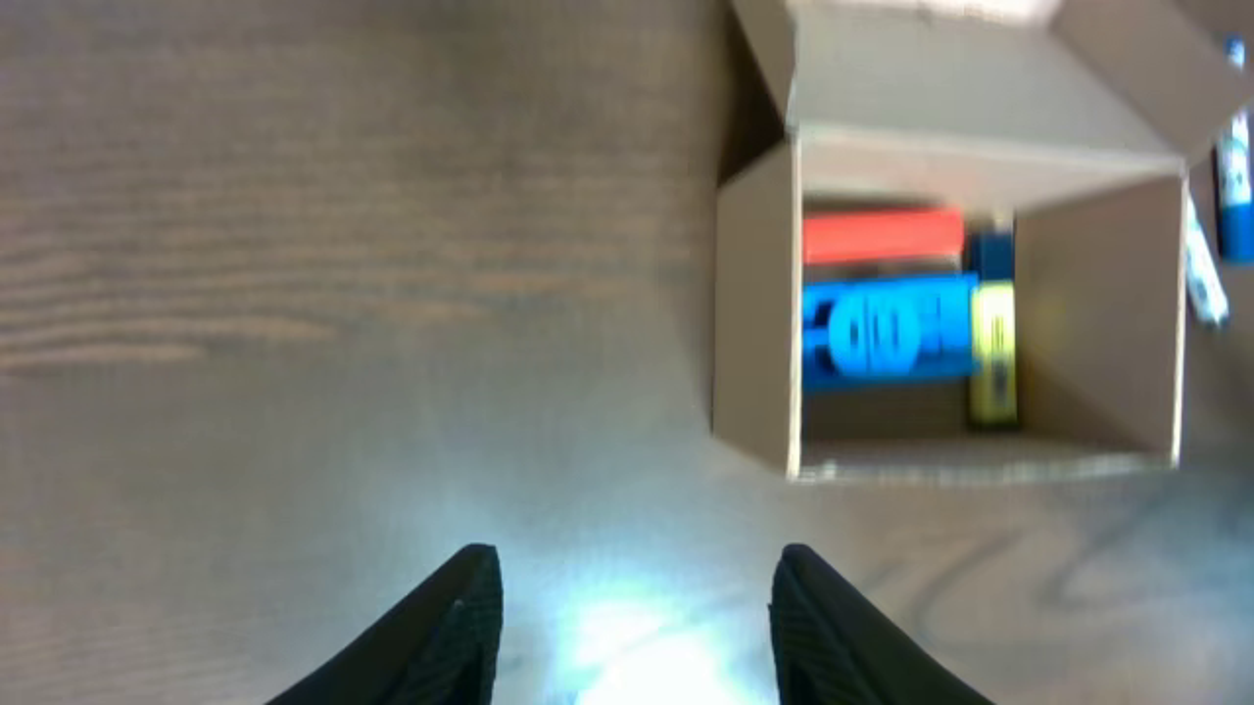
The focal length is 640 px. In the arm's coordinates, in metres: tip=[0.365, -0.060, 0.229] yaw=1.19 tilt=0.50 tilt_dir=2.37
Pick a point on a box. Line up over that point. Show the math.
Box: pixel (1033, 108)
Going straight down, the gripper lands at: (535, 420)
Error right in the image: about 0.221 m
Error up in the image: about 0.149 m
Image right, in the arm's axes = (cos(yaw), sin(yaw)) = (cos(1.19), sin(1.19)) = (0.372, 0.928)
Image up, in the arm's axes = (-sin(yaw), cos(yaw)) = (-0.928, 0.372)
Move = error right * image right + error up * image up = 0.221 * (0.372, 0.928) + 0.149 * (-0.928, 0.372) = (-0.056, 0.261) m
New position = tip + move = (0.365, -0.060) + (-0.056, 0.261) = (0.309, 0.201) m
Distance to move = sqrt((-0.056)^2 + 0.261^2) = 0.267 m
Lined up already (within 0.02 m)? 0.267 >= 0.02, so no
